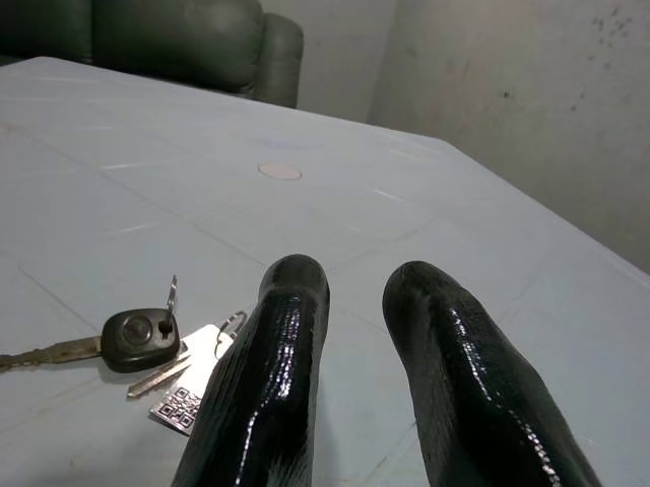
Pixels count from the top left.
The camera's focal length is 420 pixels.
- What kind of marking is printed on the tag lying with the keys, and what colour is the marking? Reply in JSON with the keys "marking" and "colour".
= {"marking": "QR code", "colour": "black"}
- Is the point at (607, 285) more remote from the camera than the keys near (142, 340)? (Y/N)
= Y
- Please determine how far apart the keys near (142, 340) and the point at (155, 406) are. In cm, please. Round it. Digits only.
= 3
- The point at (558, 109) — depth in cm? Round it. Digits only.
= 78
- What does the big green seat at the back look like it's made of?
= It looks like it is made of leather or a leather-like material.
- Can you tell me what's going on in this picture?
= Two glossy black gripper fingers reach over a pale tabletop where a bunch of keys with a tag lies on the left, with a dark green padded seat and a plain wall behind.
